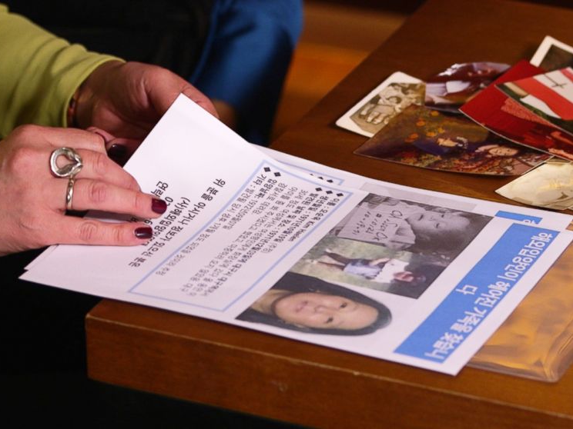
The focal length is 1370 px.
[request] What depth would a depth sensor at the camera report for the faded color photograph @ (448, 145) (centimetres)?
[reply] 90.3
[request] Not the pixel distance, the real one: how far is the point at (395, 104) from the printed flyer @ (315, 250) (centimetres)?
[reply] 22.9
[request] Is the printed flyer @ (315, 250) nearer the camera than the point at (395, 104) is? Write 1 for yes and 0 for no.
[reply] 1
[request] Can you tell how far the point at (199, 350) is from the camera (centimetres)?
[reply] 69.9
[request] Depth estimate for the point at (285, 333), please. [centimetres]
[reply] 70.0
